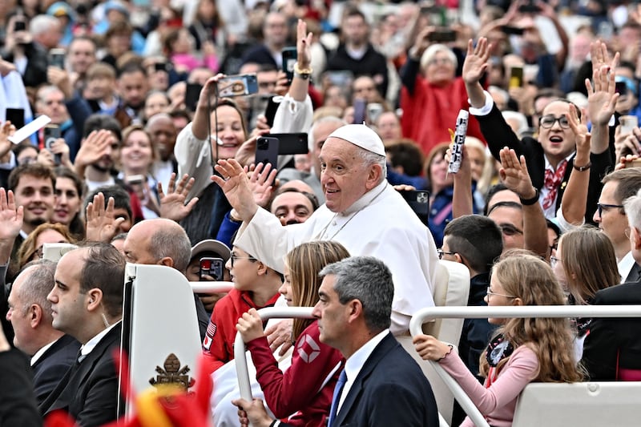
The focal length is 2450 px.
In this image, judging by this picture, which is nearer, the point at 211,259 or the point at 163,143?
the point at 211,259

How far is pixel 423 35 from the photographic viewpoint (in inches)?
960

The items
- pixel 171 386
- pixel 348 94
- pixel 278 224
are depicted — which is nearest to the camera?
pixel 171 386

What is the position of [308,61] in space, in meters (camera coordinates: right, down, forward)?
(-0.08, -1.06, 17.12)

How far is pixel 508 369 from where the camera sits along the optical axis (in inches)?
405

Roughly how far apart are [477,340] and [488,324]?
0.10 m

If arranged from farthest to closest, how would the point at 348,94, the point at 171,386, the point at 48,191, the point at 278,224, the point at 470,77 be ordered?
the point at 348,94 > the point at 48,191 > the point at 470,77 > the point at 278,224 > the point at 171,386

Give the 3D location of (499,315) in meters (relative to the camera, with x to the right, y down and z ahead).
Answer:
(0.71, 0.41, 9.77)

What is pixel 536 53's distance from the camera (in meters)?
29.7

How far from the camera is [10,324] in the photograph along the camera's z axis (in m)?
14.3

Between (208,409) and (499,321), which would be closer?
(208,409)

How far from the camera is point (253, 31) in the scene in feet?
108

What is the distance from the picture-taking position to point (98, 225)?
15992 millimetres

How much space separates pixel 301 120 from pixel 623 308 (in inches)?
300

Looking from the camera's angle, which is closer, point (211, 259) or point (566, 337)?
point (566, 337)

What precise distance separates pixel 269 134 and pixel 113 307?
175 inches

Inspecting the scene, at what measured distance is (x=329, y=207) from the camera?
12211 mm

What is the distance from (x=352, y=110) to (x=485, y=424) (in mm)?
12261

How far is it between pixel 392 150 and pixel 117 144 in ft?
8.20

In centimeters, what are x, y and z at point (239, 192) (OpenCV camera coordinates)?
(-41, -11, 1237)

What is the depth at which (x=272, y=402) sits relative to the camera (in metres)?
10.4

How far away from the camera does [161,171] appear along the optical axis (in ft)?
71.5

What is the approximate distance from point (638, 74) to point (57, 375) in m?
13.2
